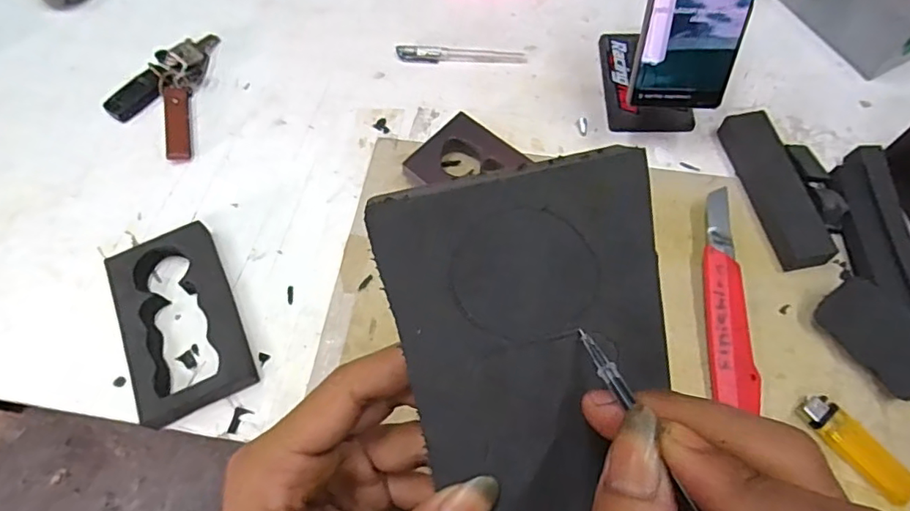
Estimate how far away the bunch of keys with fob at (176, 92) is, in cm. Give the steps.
Opposite edges: (209, 34), (178, 161)
Real span ~ 12.8 cm
Apparent span = sqrt((209 - 178)**2 + (161 - 34)**2) = 131 px
Focal length ~ 540 px
Depth = focal length * real span / apparent span = 540 * 12.8 / 131 = 52.8 cm
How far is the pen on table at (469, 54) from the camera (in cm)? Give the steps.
Opposite edges: (396, 53), (526, 54)
Real span ~ 13.4 cm
Apparent span = sqrt((526 - 396)**2 + (54 - 53)**2) = 130 px
Depth = focal length * real span / apparent span = 540 * 13.4 / 130 = 55.7 cm
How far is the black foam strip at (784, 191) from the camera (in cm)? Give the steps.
Opposite edges: (738, 114), (813, 266)
Real span ~ 14.7 cm
Apparent span = sqrt((813 - 738)**2 + (266 - 114)**2) = 169 px
Depth = focal length * real span / apparent span = 540 * 14.7 / 169 = 47.0 cm
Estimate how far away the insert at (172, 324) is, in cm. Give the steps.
Opposite edges: (144, 242), (204, 407)
Real span ~ 14.0 cm
Apparent span = sqrt((204 - 144)**2 + (407 - 242)**2) = 176 px
Depth = focal length * real span / apparent span = 540 * 14.0 / 176 = 43.0 cm
